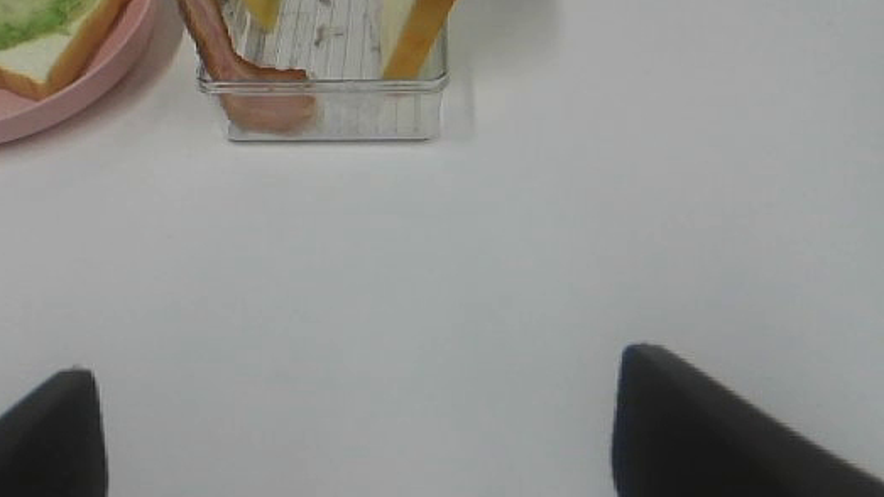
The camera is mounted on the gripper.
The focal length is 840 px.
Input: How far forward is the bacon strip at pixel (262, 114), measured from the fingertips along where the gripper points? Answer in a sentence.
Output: To be level with the bacon strip at pixel (262, 114), the gripper must still advance 346 millimeters.
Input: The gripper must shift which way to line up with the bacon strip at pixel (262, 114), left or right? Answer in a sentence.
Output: Relative to the gripper, the bacon strip at pixel (262, 114) is on the left.
